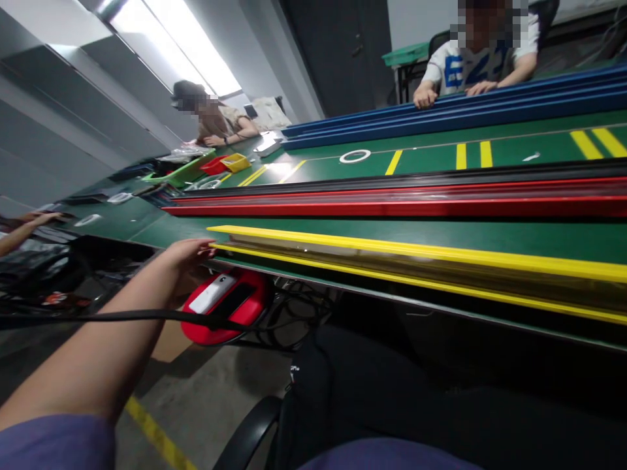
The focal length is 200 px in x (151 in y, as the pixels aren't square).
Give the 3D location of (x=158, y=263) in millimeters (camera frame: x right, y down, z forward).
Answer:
(-278, 68, 407)

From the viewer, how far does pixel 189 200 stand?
0.840 meters

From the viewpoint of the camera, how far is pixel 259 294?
63.7 cm

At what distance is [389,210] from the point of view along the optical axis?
392mm

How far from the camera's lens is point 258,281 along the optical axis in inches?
25.97

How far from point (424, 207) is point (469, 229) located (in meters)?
0.091

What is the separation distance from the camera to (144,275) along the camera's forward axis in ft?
1.246

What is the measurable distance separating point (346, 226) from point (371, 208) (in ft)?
0.238

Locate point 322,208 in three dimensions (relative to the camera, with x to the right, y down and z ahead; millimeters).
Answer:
(23, -82, 469)

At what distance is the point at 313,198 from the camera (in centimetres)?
52.1

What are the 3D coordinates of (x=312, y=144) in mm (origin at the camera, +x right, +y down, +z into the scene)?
(-1, -547, 921)

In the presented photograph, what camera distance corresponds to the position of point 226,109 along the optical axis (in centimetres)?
148.5

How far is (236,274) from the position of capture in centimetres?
70.6

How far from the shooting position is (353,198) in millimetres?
461

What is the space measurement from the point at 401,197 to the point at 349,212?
0.119 meters

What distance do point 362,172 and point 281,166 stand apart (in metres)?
0.391
